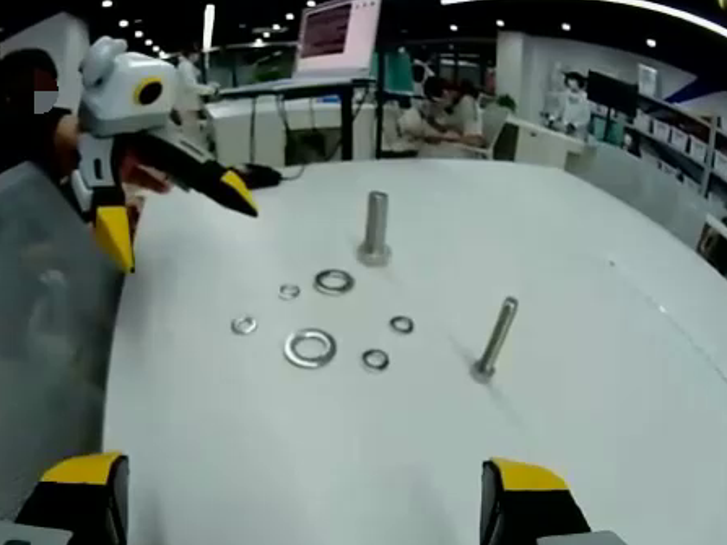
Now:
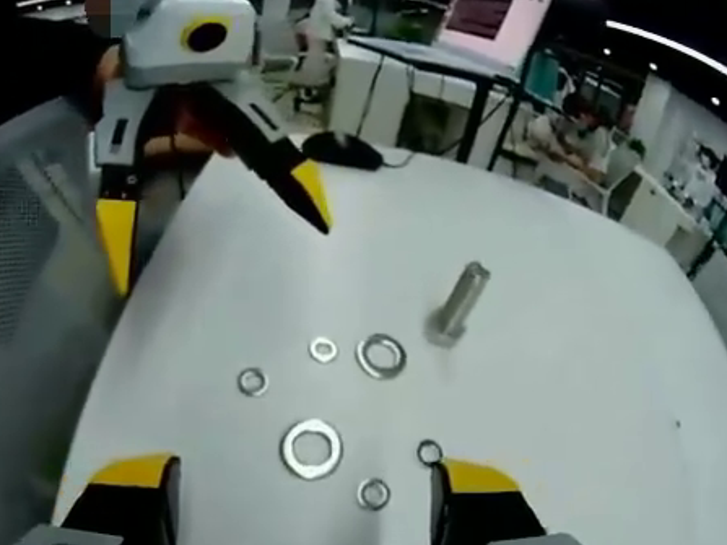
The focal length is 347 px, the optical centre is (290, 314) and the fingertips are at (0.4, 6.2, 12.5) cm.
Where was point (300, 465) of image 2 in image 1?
[304, 360]
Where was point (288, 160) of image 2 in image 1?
[217, 172]
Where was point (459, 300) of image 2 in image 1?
[374, 226]
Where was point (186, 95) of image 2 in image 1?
[131, 143]
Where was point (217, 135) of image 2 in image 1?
[156, 173]
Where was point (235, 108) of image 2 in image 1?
[170, 145]
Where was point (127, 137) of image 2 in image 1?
[104, 169]
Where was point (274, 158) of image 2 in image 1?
[206, 174]
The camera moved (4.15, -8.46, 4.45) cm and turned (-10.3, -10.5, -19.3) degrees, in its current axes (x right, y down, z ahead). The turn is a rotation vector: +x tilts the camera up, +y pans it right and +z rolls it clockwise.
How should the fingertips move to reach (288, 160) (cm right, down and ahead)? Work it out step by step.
Match in image 1: (217, 172)
Lens distortion: too large to triangulate
Depth: about 20.2 cm
Right of the camera: about -0.1 cm
Down from the camera: about -9.7 cm
Offset = (right, down, depth) - fingertips = (-0.1, -9.7, 20.2) - (0.4, 6.2, 12.5) = (-0.5, -15.9, 7.7) cm
Between the fingers? no
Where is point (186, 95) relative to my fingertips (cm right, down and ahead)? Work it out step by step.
Match in image 1: (131, 143)
Lens distortion: large, but it mostly cancels out here
Without the rotation = (131, 143) rotated by (10.3, 10.5, 19.3) degrees = (266, 32)
Disparity in x = 266 - 186 = 80 px
Pixels from centre = 266 - 290 = -24 px
Depth = (focal length * move right - pixels from centre * move ahead) / disparity = (347 * 4.15 - (-24) * 4.45) / 80 = (1440.05 - (-106.8)) / 80 = 1546.85 / 80 = 19.3 cm
Right of the camera: about -7.1 cm
Down from the camera: about -14.8 cm
Offset = (right, down, depth) - fingertips = (-7.1, -14.8, 19.3) - (0.4, 6.2, 12.5) = (-7.5, -21.0, 6.8) cm
Between the fingers? no
